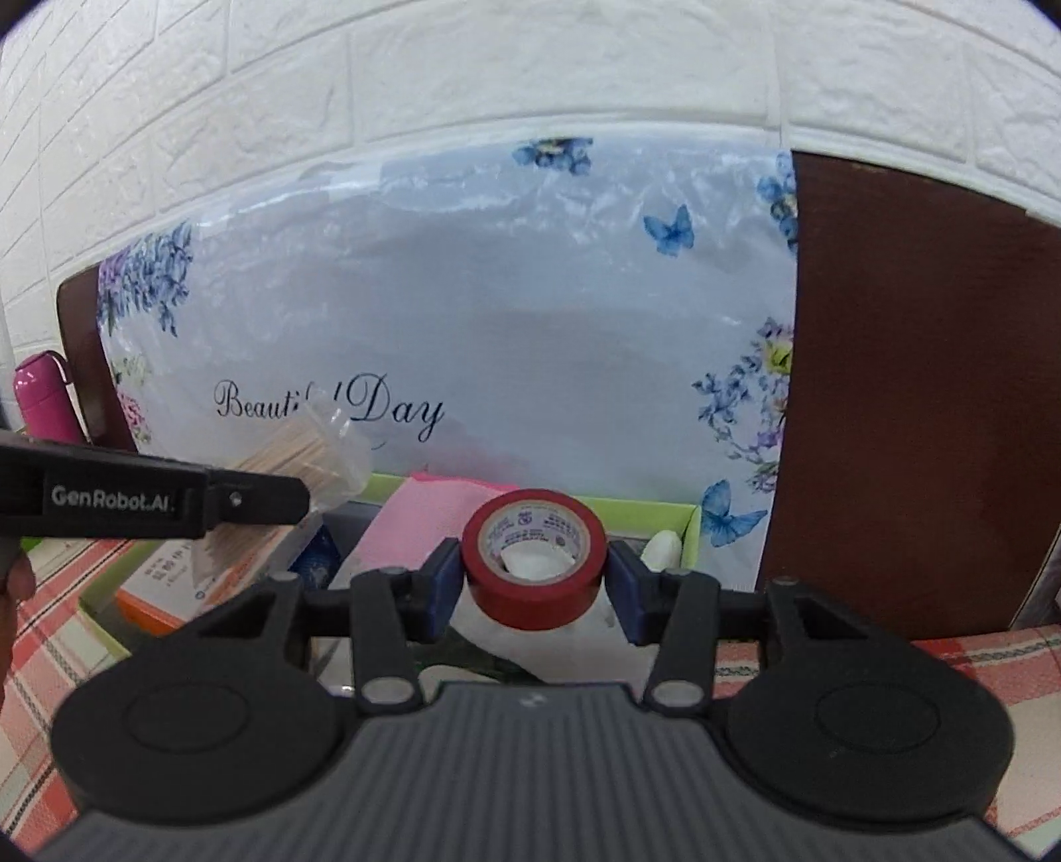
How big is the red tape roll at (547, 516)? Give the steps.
Actual size ≈ 3.7 cm
Edges: (463, 559), (605, 559)
Size in pixels = 605 - 463 = 142 px
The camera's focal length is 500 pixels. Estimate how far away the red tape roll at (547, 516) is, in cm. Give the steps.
Depth = focal length * actual size / size in pixels = 500 * 3.7 / 142 = 13.0 cm
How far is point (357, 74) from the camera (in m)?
0.192
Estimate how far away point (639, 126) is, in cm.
17.5
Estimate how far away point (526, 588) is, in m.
0.118
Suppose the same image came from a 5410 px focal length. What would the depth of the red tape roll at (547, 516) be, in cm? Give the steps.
Depth = focal length * actual size / size in pixels = 5410 * 3.7 / 142 = 141.0 cm
